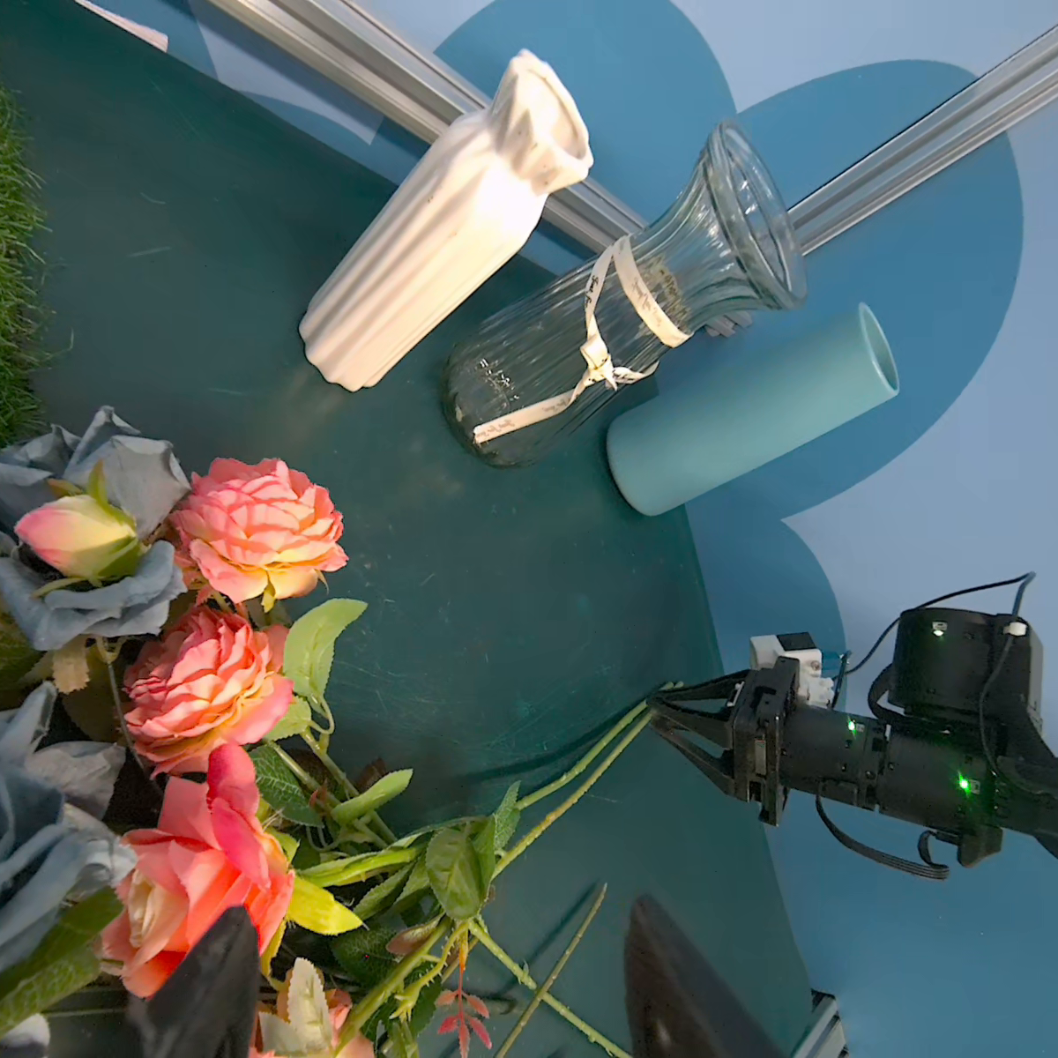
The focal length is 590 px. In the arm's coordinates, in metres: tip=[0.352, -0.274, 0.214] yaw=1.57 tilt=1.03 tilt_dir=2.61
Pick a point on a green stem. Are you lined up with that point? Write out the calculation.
Green stem: pixel (574, 1016)
Where the gripper would land if it went straight down: (202, 871)
Gap right in the picture ≈ 0.277 m
Gap up in the picture ≈ -0.095 m
Picture right, in the arm's axes = (cos(yaw), sin(yaw)) = (cos(1.57), sin(1.57)) = (0.001, 1.000)
Picture up, in the arm's axes = (-sin(yaw), cos(yaw)) = (-1.000, 0.001)
Move = gap right * picture right + gap up * picture up = 0.277 * (0.001, 1.000) + (-0.095) * (-1.000, 0.001) = (0.095, 0.277) m
New position = tip + move = (0.352, -0.274) + (0.095, 0.277) = (0.447, 0.003) m
Length of the move = sqrt(0.095^2 + 0.277^2) = 0.293 m
Lined up (within 0.02 m)? 0.293 >= 0.02, so no
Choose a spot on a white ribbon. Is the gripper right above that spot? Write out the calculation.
White ribbon: pixel (615, 258)
Where the gripper would land if it went straight down: (202, 871)
Gap right in the picture ≈ 0.169 m
Gap up in the picture ≈ 0.286 m
Picture right, in the arm's axes = (cos(yaw), sin(yaw)) = (cos(1.57), sin(1.57)) = (0.001, 1.000)
Picture up, in the arm's axes = (-sin(yaw), cos(yaw)) = (-1.000, 0.001)
Move = gap right * picture right + gap up * picture up = 0.169 * (0.001, 1.000) + 0.286 * (-1.000, 0.001) = (-0.286, 0.169) m
New position = tip + move = (0.352, -0.274) + (-0.286, 0.169) = (0.066, -0.105) m
Length of the move = sqrt((-0.286)^2 + 0.169^2) = 0.332 m
Lined up (within 0.02 m)? 0.332 >= 0.02, so no
